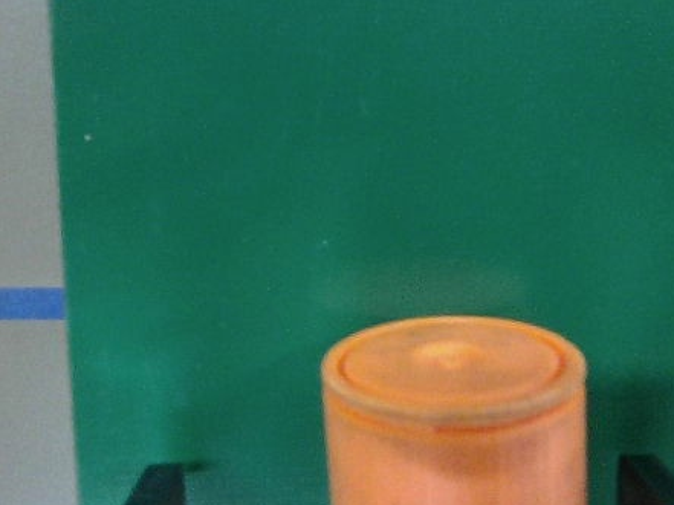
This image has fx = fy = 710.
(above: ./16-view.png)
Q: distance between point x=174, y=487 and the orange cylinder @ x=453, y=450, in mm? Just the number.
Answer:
56
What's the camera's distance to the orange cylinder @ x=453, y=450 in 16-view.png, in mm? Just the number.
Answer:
123
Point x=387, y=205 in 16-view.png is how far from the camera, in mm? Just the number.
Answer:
136
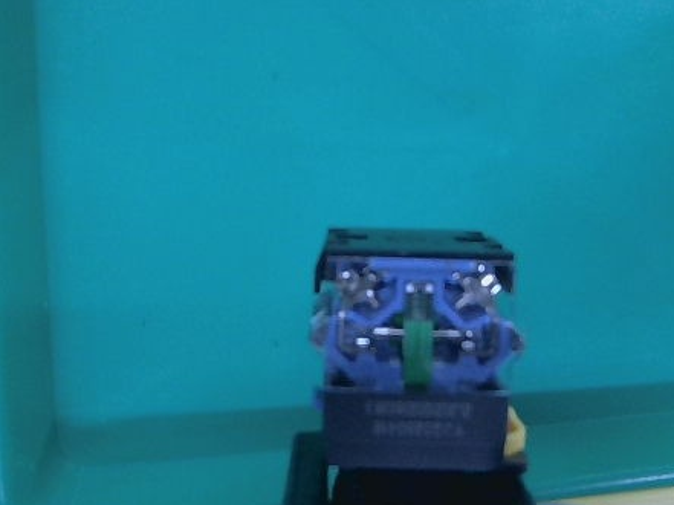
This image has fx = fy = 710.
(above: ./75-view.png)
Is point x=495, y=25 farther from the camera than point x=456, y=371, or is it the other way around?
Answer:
point x=495, y=25
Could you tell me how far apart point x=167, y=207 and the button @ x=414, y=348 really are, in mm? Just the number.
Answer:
119
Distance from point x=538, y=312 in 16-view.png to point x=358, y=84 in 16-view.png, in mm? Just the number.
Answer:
57
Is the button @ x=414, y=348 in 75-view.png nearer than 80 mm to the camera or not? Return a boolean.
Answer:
false
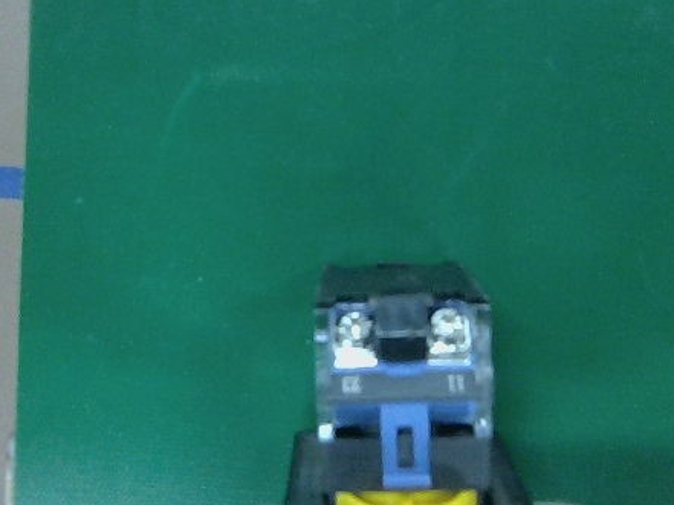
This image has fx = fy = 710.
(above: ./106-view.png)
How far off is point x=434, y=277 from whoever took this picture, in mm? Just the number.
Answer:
135
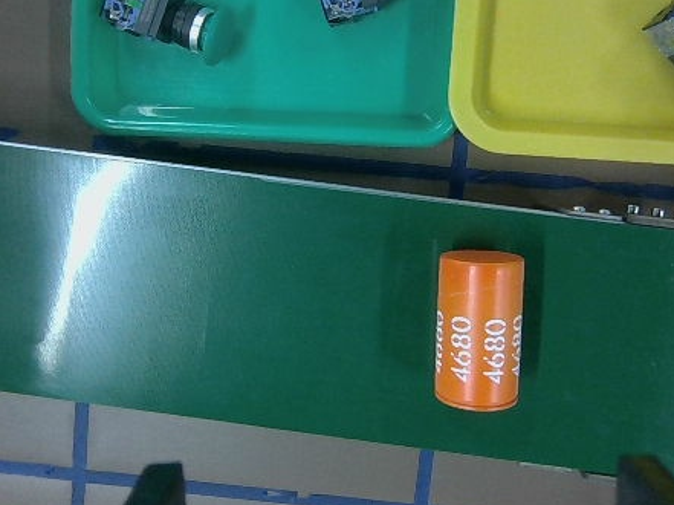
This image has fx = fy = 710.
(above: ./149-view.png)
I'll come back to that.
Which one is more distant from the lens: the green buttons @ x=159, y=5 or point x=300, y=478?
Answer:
point x=300, y=478
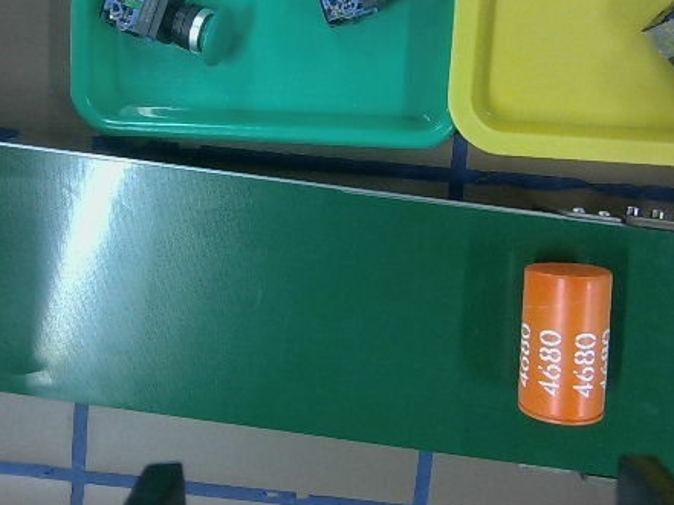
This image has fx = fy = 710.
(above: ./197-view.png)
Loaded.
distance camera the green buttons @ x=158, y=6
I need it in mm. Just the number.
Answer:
436
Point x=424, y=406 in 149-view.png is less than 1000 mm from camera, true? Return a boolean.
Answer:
true
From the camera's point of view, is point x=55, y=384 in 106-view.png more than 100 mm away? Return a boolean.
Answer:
true
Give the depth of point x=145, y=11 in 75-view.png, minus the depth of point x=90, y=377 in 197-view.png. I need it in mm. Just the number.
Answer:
-227
